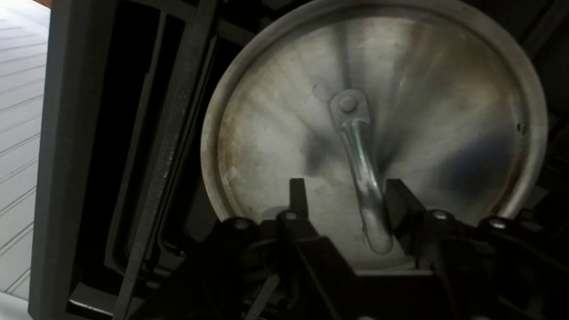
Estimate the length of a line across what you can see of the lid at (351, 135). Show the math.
Physical size ≈ 17.8 cm
Endpoints: (201, 135), (546, 135)
Apparent size = 546 - 201 = 345 px
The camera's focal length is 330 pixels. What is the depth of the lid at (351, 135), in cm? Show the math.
Depth = focal length · physical size / apparent size = 330 · 17.8 / 345 = 17.0 cm
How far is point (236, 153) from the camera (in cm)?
18.5
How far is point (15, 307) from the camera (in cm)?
34.6
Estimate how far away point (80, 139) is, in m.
0.191
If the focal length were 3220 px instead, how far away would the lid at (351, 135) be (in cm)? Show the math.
Depth = focal length · physical size / apparent size = 3220 · 17.8 / 345 = 166.1 cm
